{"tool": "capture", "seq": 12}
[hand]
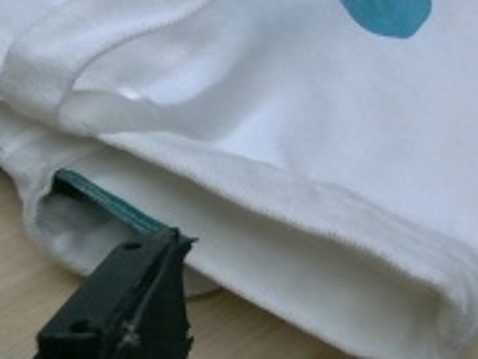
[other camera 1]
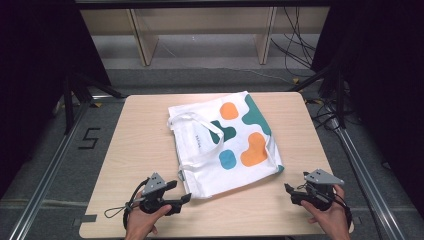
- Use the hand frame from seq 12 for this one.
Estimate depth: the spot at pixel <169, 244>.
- Its depth is about 93 mm.
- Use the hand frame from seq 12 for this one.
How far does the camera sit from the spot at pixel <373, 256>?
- Roughly 131 mm.
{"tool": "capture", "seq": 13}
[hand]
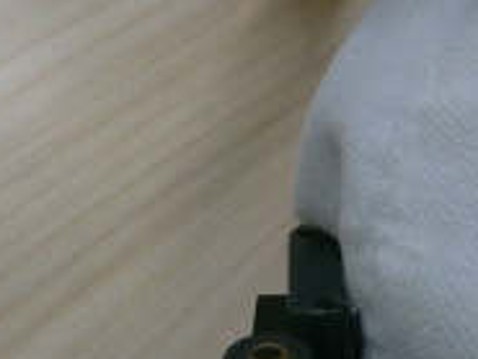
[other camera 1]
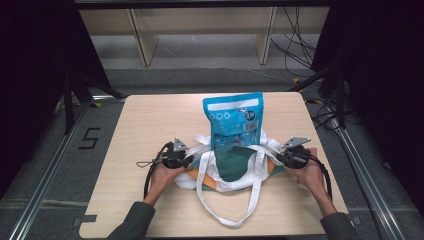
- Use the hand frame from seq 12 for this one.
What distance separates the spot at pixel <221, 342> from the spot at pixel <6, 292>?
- ~60 mm
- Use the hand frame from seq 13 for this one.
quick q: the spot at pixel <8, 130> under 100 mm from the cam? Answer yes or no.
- No.
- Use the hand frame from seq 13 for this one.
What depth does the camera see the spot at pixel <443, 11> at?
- It's 84 mm away.
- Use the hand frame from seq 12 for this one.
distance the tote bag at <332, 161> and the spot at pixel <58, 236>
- Estimated: 86 mm.
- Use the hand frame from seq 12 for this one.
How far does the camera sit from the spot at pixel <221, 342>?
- The camera is 155 mm from the spot at pixel <221, 342>.
